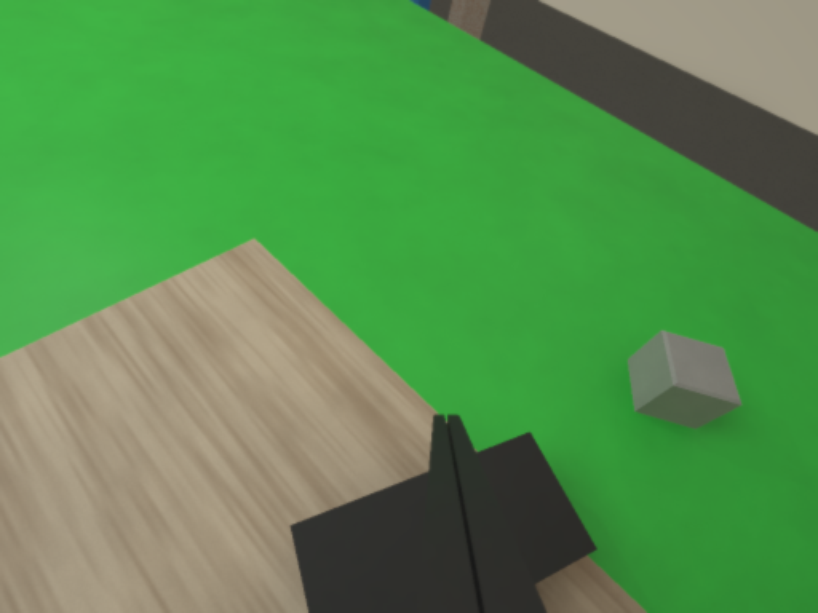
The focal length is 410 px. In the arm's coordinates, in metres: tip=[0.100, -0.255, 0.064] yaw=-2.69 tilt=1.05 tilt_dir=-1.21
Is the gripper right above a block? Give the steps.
Block: pixel (387, 533)
Where the gripper would land if it went straight down: (407, 484)
Offset right in the picture ~ -0.008 m
Offset up in the picture ~ -0.016 m
Picture right, in the arm's axes = (cos(yaw), sin(yaw)) = (cos(-2.69), sin(-2.69)) = (-0.900, -0.436)
Picture up, in the arm's axes = (-sin(yaw), cos(yaw)) = (0.436, -0.900)
Move = offset right * picture right + offset up * picture up = -0.008 * (-0.900, -0.436) + (-0.016) * (0.436, -0.900) = (0.000, 0.018) m
Goal = tip + move = (0.100, -0.255) + (0.000, 0.018) = (0.100, -0.237) m
Distance to move = sqrt(0.000**2 + 0.018**2) = 0.018 m
Lined up (within 0.02 m)? 0.018 < 0.02, so yes
